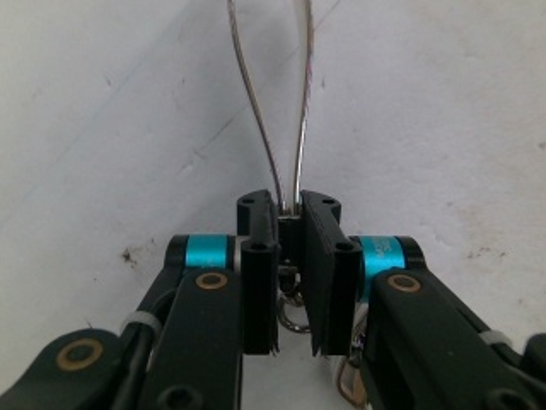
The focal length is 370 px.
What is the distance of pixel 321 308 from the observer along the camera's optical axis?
0.266 ft

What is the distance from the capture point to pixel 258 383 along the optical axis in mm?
125

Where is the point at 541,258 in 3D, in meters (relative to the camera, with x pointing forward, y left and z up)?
(0.127, -0.088, -0.018)

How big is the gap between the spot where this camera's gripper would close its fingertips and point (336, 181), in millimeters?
26

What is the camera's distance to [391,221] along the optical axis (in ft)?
0.41

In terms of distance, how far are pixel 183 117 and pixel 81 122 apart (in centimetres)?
3.5

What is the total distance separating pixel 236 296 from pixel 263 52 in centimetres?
8.5

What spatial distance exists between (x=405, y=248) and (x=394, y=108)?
5.8 centimetres

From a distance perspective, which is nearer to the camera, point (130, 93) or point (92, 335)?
point (92, 335)

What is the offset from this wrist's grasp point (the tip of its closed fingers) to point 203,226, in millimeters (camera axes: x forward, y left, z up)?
(9, 25, 0)

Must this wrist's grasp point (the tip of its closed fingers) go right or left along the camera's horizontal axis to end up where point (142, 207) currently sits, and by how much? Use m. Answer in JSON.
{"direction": "left", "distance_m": 0.046}

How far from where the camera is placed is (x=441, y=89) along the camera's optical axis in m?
0.12

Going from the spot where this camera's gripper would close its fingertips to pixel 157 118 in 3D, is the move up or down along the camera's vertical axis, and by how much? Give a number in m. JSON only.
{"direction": "up", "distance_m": 0.036}

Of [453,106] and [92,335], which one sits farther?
[453,106]

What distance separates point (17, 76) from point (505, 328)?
18.4 cm

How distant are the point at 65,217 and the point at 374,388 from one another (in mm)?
106

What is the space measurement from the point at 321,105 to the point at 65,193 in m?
0.09

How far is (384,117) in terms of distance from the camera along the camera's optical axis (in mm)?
123

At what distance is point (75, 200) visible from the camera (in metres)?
0.12

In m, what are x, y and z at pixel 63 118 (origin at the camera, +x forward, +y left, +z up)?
(0.119, 0.070, 0.029)

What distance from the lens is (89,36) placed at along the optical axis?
11.9 centimetres

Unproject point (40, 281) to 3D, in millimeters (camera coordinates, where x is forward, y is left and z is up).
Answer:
(121, 80, -26)

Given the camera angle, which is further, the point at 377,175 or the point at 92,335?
the point at 377,175

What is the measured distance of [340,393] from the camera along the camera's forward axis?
0.408 ft

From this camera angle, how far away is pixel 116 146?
0.395 ft
